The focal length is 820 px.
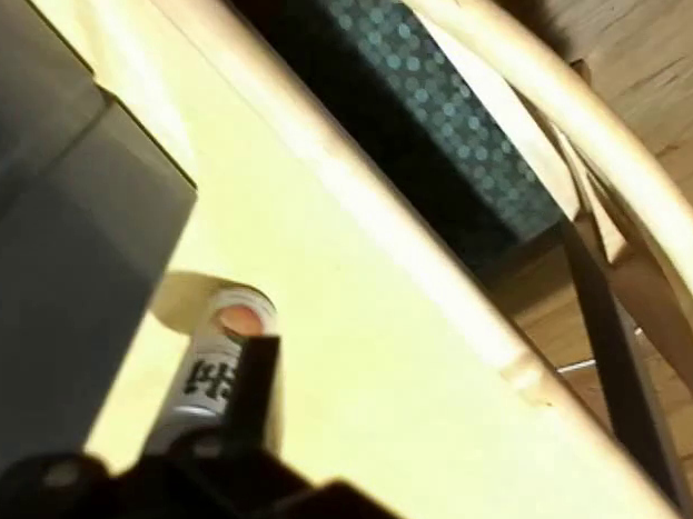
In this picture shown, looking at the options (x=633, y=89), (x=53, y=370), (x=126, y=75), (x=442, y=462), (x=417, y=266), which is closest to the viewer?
(x=53, y=370)

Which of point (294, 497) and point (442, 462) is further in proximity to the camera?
point (442, 462)

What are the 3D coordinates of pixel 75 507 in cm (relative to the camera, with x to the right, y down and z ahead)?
(-3.4, 3.1, 10.0)

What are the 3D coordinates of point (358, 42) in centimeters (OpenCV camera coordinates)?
(1.2, -21.8, 82.6)

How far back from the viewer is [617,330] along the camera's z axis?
103.1cm

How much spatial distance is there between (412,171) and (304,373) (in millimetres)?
327

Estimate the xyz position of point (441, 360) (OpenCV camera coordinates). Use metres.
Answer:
(0.073, 0.078, 0.627)

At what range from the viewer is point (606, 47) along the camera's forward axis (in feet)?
4.131

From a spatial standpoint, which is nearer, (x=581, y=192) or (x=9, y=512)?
(x=9, y=512)

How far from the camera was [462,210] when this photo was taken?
91.2cm

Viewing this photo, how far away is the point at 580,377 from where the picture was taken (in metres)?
1.565

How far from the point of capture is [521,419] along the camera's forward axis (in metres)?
0.650

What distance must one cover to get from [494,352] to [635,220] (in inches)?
7.55

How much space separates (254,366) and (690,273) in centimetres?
37.3

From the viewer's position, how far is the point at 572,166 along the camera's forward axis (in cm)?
80.2

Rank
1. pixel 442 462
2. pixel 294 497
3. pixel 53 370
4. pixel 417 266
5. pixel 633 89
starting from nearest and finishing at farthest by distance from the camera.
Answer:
1. pixel 294 497
2. pixel 53 370
3. pixel 417 266
4. pixel 442 462
5. pixel 633 89

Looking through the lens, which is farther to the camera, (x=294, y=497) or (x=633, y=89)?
(x=633, y=89)

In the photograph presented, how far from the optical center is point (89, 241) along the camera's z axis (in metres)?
0.442

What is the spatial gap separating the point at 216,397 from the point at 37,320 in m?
0.148

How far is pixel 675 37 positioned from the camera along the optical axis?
124.9 cm

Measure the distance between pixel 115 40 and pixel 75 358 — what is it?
0.228 meters

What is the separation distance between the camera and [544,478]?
0.679 meters

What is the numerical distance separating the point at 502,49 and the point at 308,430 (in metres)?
0.386
